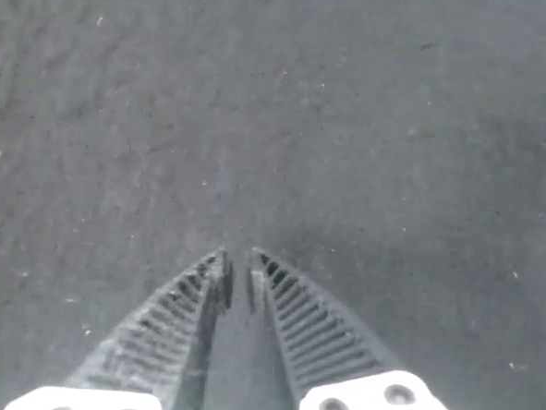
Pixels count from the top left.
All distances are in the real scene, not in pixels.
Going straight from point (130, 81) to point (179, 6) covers 3.8 centimeters.
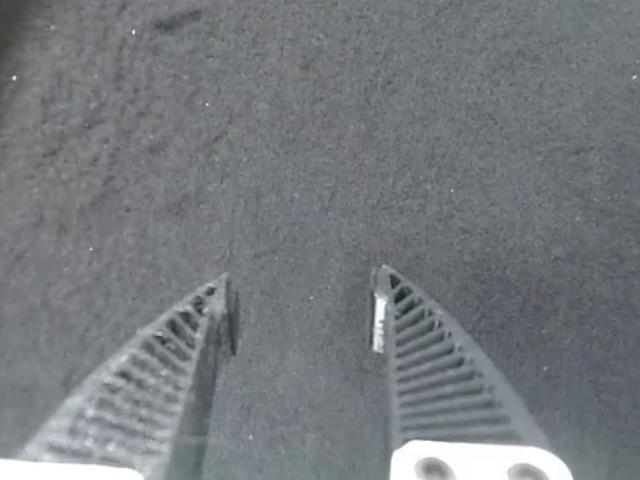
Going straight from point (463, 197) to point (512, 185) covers 1.7 centimeters.
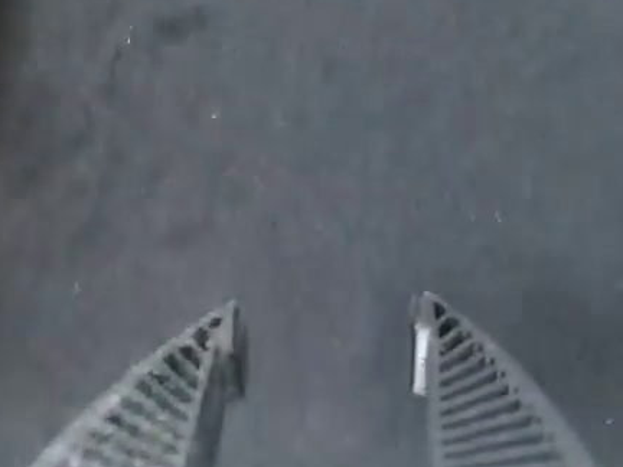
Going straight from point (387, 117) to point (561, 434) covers 12.8 centimeters.
